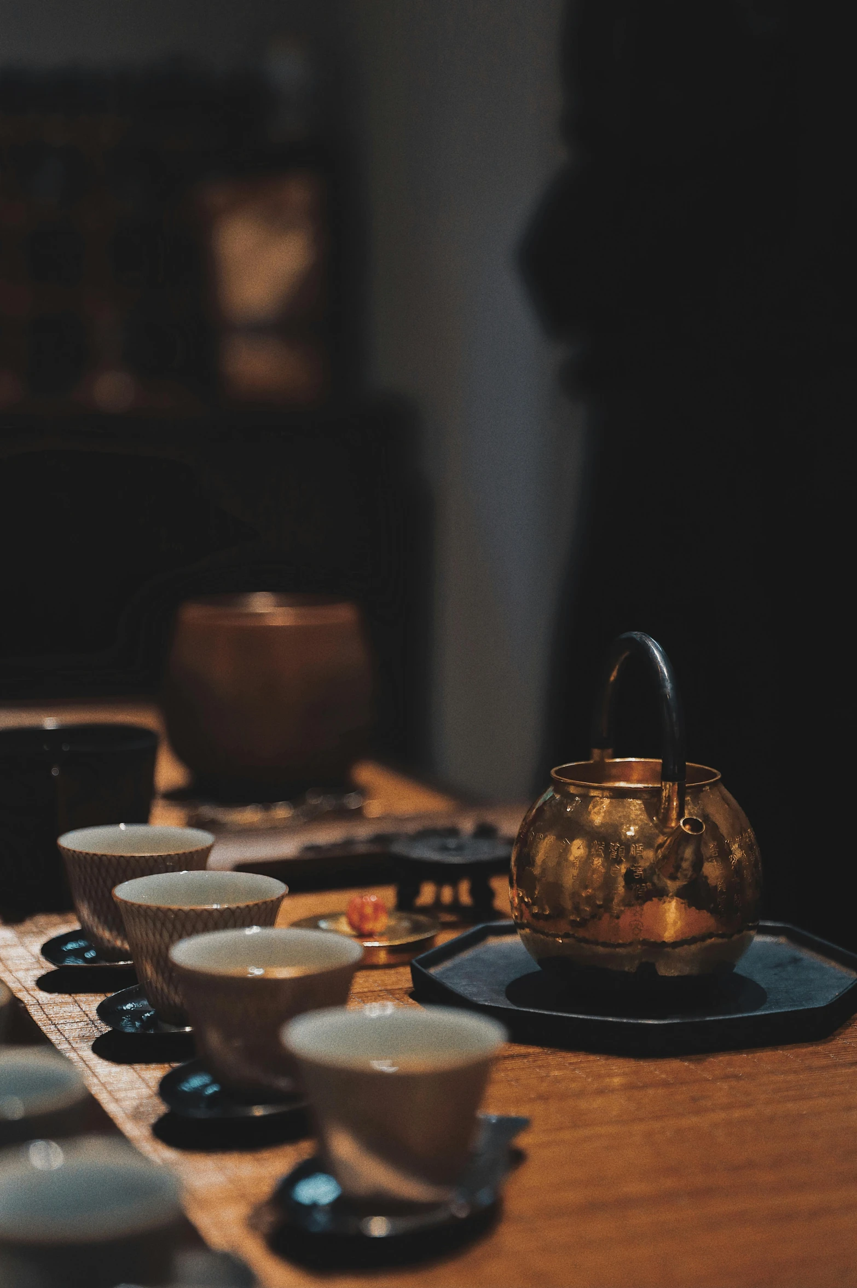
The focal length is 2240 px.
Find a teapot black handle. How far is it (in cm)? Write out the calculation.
Position in the image: (667, 719)
Opposite edges: (620, 636), (677, 825)
Span in the image = √((677 − 620)² + (825 − 636)²) = 197 px
Actual span ≈ 9.4 cm
Depth = focal length × actual span / span in the image = 2240 × 9.4 / 197 = 106.9 cm
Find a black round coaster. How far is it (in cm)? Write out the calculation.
Position in the image: (391, 1230)
Opposite edges: (268, 1238), (517, 1161)
Span in the image = √((517 − 268)² + (1238 − 1161)²) = 261 px
Actual span ≈ 10.1 cm
Depth = focal length × actual span / span in the image = 2240 × 10.1 / 261 = 86.7 cm
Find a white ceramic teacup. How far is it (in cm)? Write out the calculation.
Position in the image: (395, 1093)
Opposite edges: (372, 1006), (423, 1202)
Span in the image = √((423 − 372)² + (1202 − 1006)²) = 203 px
Actual span ≈ 7.8 cm
Depth = focal length × actual span / span in the image = 2240 × 7.8 / 203 = 86.1 cm
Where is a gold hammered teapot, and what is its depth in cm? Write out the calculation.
Position in the image: (637, 855)
Opposite edges: (635, 982), (640, 634)
Span in the image = √((640 − 635)² + (982 − 634)²) = 348 px
Actual span ≈ 16.5 cm
Depth = focal length × actual span / span in the image = 2240 × 16.5 / 348 = 106.2 cm
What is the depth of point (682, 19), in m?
2.192
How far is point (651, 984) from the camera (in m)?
1.060
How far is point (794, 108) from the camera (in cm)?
194.8
